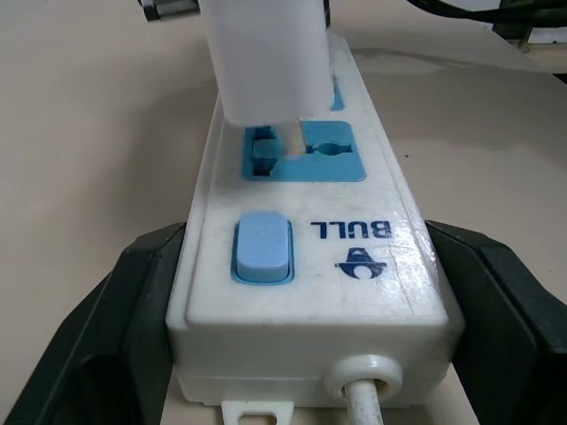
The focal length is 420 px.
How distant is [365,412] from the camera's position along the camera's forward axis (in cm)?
7.9

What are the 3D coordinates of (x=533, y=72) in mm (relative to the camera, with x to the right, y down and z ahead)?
(158, -89, 264)

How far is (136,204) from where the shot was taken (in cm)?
15.5

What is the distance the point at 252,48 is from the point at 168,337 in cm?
5.6

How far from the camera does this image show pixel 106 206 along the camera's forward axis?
154mm

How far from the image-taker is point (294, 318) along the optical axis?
0.255 ft

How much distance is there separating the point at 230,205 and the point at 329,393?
0.048 meters

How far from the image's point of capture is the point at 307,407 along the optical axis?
0.320ft

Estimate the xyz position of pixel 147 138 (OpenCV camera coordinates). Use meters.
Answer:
(-0.064, -0.035, 0.192)

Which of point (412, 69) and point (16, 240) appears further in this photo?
point (412, 69)

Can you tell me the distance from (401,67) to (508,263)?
21.9 cm

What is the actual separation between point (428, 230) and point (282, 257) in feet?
0.123

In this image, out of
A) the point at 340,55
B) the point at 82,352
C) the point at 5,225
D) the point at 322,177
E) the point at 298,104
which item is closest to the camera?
the point at 82,352

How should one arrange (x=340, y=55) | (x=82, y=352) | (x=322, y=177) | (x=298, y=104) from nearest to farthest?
(x=82, y=352) → (x=298, y=104) → (x=322, y=177) → (x=340, y=55)

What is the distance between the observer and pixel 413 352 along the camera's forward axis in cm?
8.2

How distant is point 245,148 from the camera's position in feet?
0.401

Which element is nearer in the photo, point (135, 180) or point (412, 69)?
point (135, 180)

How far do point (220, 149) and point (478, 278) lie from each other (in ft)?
0.257

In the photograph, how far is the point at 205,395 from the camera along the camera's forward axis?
0.091m

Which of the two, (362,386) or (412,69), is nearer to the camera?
(362,386)

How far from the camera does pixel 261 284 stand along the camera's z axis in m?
0.083

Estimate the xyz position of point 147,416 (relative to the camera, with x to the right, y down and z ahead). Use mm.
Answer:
(-23, 34, 68)

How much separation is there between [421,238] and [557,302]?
0.031 metres
